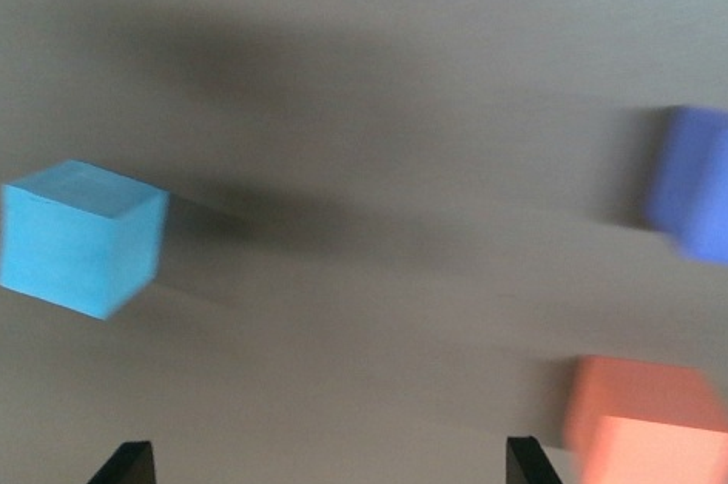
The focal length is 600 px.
Query: If you want to line up with the orange block at (x=653, y=438), is it a left or a right move?
Result: Right.
Query: Find the distance between the orange block at (x=653, y=438) and the camera.
Result: ~30 centimeters.
